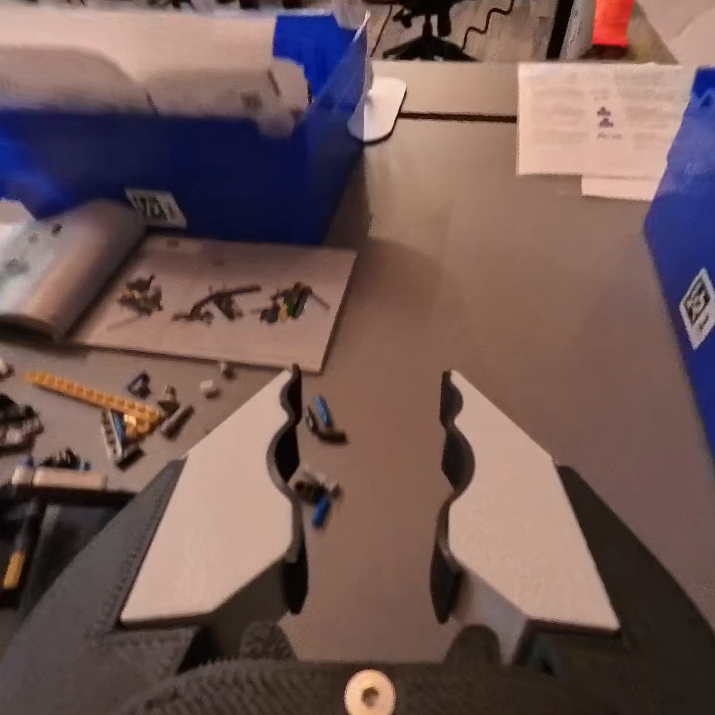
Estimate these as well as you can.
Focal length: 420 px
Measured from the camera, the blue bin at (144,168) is 0.334 m away.
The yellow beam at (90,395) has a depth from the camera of 0.271 m.
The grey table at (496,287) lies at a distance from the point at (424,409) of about 0.124 m.
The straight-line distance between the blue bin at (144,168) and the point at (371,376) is 0.230 m.
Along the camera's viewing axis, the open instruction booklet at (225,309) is 0.319 m out.
